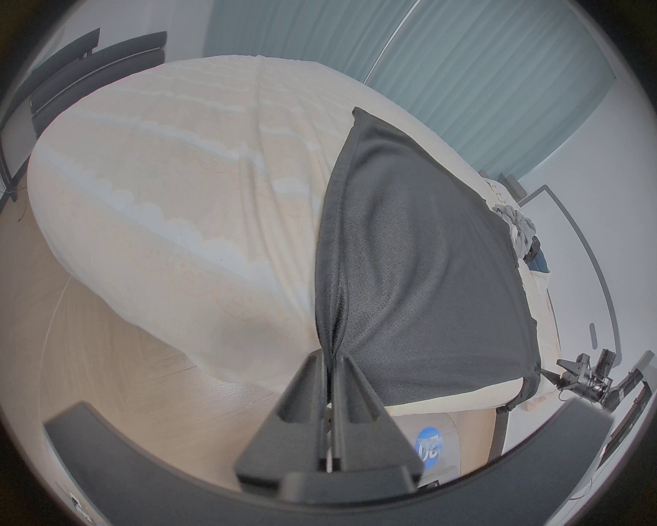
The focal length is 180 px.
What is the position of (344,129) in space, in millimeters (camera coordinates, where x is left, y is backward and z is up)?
(-25, -224, 198)

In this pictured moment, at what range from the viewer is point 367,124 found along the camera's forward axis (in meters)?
0.25

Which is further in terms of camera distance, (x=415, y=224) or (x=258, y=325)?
(x=415, y=224)

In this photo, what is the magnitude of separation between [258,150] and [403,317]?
0.18 m

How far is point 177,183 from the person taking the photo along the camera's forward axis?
0.09 m

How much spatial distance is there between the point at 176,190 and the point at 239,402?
0.50 metres

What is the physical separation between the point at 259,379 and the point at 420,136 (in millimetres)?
737

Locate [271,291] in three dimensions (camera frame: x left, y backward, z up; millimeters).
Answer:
(30, -92, -15)

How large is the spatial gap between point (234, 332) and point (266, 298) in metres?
0.02

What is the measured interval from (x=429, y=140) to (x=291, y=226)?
0.73 m

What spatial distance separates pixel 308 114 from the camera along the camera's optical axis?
0.670 feet

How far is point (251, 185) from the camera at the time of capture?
4.45 inches

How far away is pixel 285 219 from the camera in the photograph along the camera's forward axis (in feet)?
0.37

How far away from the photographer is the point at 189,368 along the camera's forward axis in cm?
33.3

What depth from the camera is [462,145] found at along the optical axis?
3.791 feet

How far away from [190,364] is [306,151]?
1.708ft

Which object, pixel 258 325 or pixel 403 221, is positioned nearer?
pixel 258 325

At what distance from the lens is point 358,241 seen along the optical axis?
0.13 meters

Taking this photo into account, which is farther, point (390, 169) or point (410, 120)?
point (410, 120)

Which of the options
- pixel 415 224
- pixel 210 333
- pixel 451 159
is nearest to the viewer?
pixel 210 333

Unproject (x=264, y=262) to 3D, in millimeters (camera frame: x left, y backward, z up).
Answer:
(35, -95, 0)

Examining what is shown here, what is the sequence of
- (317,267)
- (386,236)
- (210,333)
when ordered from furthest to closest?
1. (386,236)
2. (317,267)
3. (210,333)

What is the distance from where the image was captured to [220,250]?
8.8 cm
